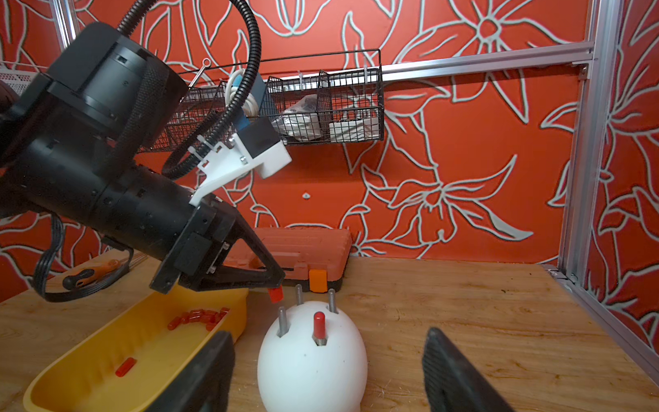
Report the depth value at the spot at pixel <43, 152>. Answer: 19.6 centimeters.
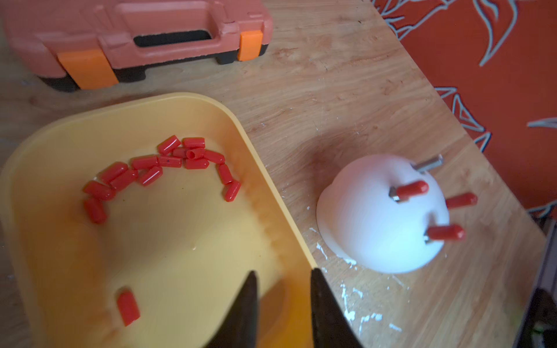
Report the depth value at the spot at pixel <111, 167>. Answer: 19.3 centimeters.
